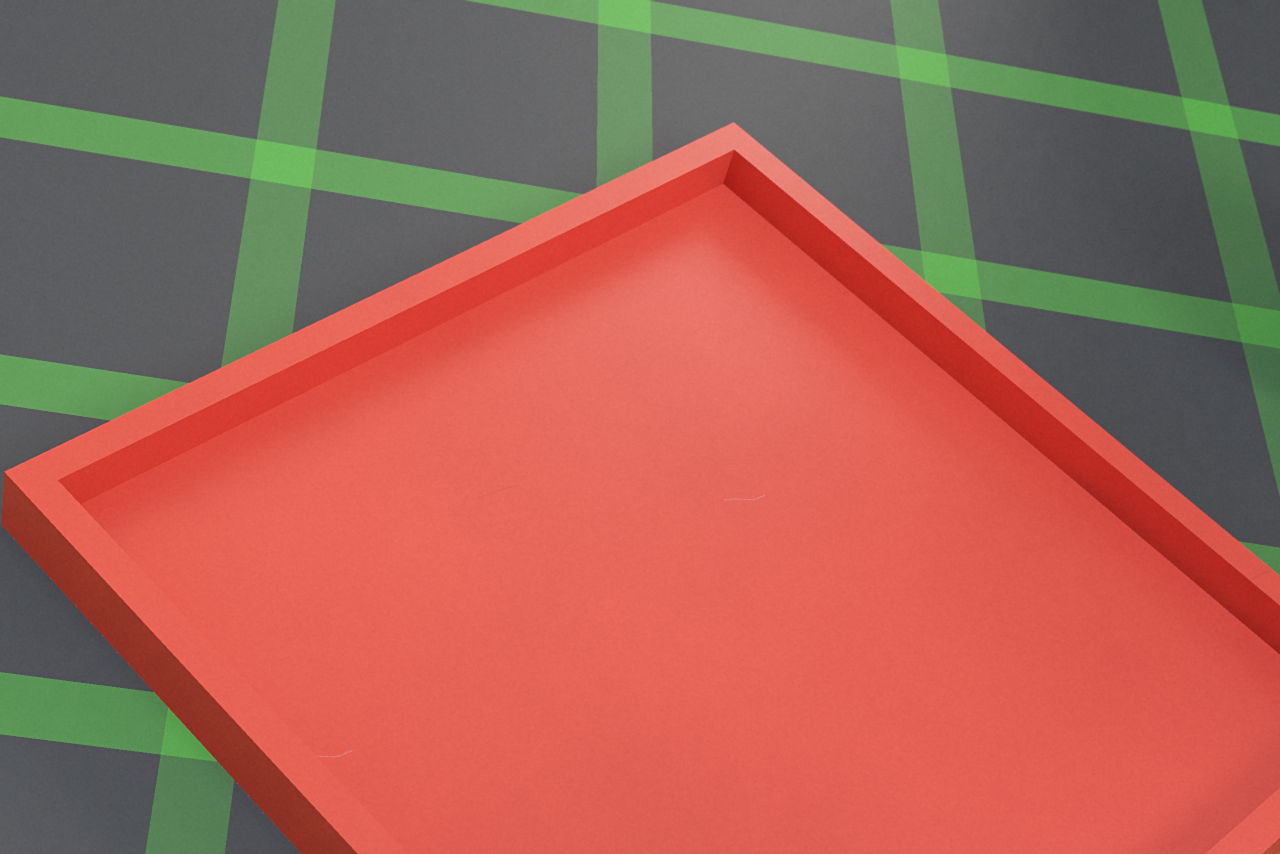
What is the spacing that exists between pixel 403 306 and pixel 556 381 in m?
0.025

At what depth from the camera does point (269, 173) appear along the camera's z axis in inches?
14.77

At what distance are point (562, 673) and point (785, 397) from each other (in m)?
0.065

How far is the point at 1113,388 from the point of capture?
1.263 ft

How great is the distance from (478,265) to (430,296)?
10 mm

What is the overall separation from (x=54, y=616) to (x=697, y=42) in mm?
164

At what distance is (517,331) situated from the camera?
0.359 metres

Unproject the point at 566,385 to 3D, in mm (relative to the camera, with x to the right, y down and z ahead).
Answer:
(-10, -6, 354)

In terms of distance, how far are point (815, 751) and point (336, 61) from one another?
0.475 feet

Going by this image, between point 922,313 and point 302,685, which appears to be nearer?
point 302,685

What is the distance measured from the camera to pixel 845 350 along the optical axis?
14.66 inches

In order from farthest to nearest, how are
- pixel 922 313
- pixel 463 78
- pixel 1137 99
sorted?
pixel 1137 99
pixel 463 78
pixel 922 313

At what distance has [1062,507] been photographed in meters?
0.360

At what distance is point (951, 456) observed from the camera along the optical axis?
0.362m

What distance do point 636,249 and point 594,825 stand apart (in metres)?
0.106

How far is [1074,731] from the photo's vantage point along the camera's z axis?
0.331 metres

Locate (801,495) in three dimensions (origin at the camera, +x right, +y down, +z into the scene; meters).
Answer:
(0.023, 0.010, 0.350)

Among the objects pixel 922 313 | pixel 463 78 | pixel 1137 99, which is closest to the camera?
pixel 922 313

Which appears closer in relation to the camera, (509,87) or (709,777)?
(709,777)

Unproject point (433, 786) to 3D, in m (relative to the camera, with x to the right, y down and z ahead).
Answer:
(-0.025, 0.044, 0.302)

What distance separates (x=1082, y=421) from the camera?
36.3cm

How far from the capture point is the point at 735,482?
0.349 m
